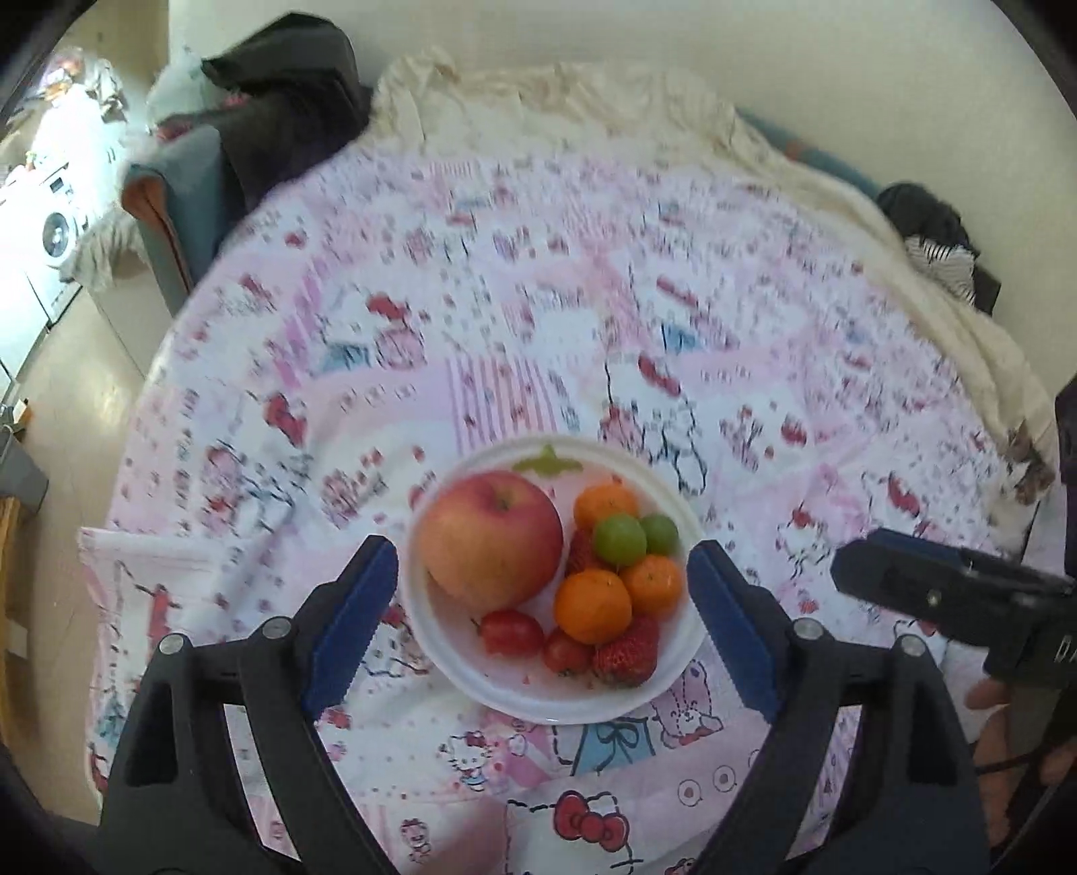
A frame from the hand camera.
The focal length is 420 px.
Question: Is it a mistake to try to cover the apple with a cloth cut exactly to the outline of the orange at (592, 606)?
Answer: Yes.

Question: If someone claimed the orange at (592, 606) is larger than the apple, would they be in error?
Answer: Yes.

